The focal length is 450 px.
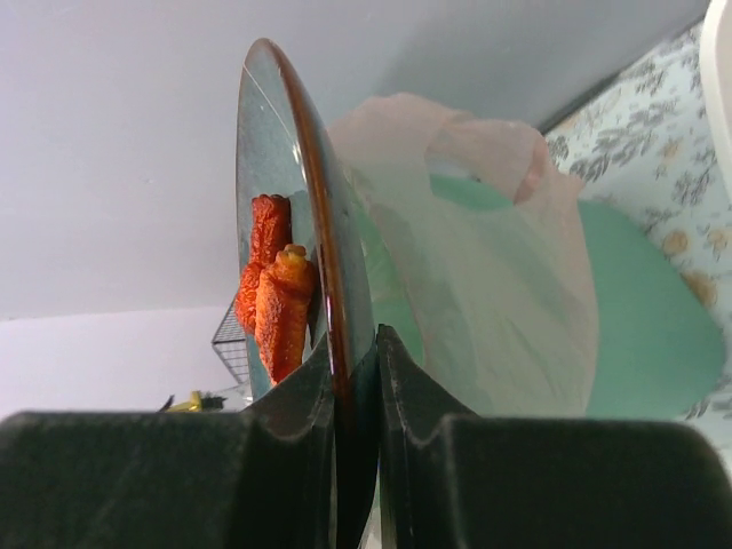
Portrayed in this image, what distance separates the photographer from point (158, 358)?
75.4cm

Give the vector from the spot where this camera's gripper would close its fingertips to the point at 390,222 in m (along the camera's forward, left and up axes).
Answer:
(0.042, -0.012, 0.043)

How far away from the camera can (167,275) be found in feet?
2.008

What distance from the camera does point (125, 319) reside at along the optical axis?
29.45 inches

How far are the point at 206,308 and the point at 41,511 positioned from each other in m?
0.836

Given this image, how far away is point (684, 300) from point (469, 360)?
0.223 m

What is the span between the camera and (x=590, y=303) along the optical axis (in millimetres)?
205

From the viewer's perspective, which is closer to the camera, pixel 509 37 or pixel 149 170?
pixel 509 37

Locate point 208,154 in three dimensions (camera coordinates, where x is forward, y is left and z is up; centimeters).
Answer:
(36.5, 12.8, 10.2)

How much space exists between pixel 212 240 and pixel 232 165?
165 mm

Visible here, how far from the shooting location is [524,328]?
0.597ft

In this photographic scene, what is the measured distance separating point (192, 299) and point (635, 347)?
66.7 cm

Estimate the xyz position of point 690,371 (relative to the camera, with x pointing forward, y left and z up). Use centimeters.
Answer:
(27.8, -20.3, -5.7)

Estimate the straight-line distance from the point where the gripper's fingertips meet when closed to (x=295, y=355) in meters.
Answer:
0.026

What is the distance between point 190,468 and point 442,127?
0.709 feet

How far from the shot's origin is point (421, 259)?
0.180 metres

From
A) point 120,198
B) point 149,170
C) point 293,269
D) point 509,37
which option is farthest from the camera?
point 120,198

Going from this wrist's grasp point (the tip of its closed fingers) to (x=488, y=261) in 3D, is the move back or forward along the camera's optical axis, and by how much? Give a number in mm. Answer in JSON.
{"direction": "forward", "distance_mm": 35}

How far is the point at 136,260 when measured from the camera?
1.776 ft

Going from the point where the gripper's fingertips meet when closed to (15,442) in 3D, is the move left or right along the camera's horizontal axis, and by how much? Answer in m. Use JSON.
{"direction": "left", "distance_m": 0.025}

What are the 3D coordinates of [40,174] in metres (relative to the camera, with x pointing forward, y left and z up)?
(0.344, 0.252, 0.081)

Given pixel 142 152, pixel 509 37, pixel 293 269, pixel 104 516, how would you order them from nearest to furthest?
pixel 104 516 → pixel 293 269 → pixel 509 37 → pixel 142 152

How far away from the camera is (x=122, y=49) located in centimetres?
25.5

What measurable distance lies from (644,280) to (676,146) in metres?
0.117

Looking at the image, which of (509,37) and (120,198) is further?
(120,198)

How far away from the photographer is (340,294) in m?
0.093
